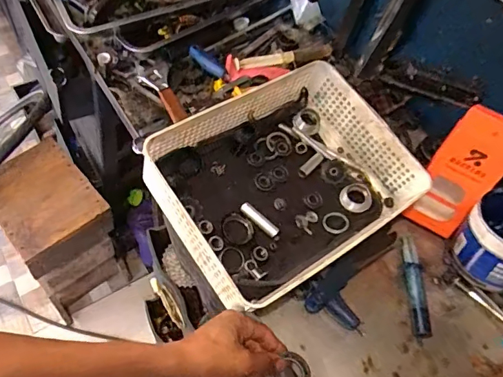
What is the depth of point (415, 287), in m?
0.595
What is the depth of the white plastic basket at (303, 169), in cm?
62.1
